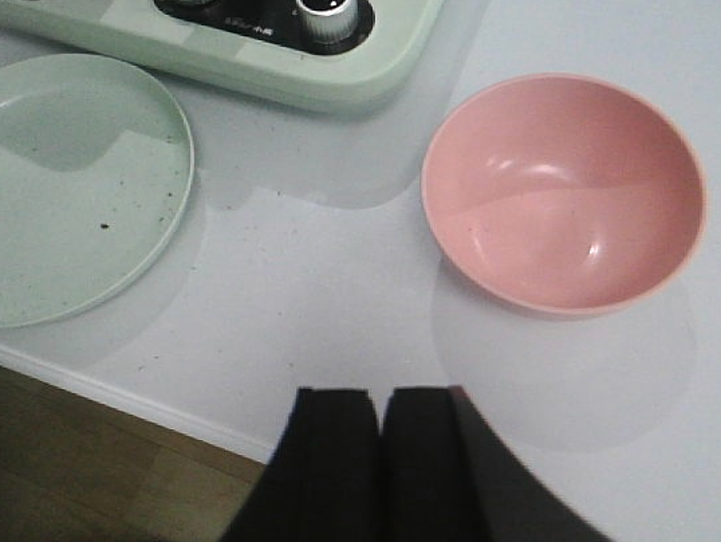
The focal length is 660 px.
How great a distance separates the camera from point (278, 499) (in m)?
0.084

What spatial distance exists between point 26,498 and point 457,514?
121.0cm

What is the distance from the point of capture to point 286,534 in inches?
3.06

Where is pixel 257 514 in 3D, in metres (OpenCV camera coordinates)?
(-0.012, 0.029, 0.081)

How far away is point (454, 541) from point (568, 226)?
1.005 feet

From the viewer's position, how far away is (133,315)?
0.369 meters

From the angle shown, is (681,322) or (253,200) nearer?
(681,322)

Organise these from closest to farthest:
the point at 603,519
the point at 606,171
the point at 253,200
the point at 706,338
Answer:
the point at 603,519 < the point at 706,338 < the point at 606,171 < the point at 253,200

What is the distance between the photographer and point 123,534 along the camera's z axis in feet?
3.492

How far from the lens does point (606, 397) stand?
1.092 feet

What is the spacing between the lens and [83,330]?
36.7 centimetres

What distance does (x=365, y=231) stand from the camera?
381mm

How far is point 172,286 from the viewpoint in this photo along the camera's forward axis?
37.4cm

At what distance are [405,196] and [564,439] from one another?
0.524 ft

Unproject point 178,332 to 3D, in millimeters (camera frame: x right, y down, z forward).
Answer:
(-99, 33, 363)

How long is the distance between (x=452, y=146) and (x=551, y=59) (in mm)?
128

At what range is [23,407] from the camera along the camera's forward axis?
3.822 ft

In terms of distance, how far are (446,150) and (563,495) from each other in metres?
0.179

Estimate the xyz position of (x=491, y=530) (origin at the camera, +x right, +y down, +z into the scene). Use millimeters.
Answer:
(14, 29, 74)

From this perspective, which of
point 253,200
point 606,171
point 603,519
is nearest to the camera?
point 603,519

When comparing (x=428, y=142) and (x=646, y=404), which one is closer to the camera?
(x=646, y=404)

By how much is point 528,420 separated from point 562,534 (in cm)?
26.9

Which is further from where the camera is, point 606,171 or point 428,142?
point 428,142
